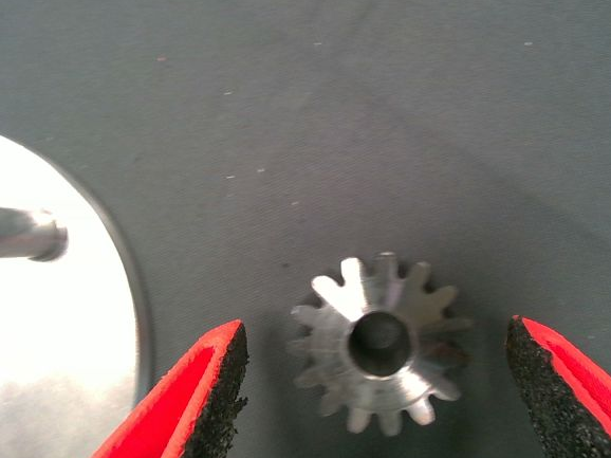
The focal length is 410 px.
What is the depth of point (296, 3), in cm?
11.9
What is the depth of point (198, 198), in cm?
12.0
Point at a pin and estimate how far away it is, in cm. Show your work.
Position in the image: (31, 235)
Endpoints: (31, 260), (35, 211)
Apparent span = √((35 - 31)² + (260 - 211)²) = 49 px
Real span ≈ 1.3 cm
Distance = focal length × real span / apparent span = 410 × 1.3 / 49 = 10.9 cm
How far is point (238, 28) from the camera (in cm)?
12.0
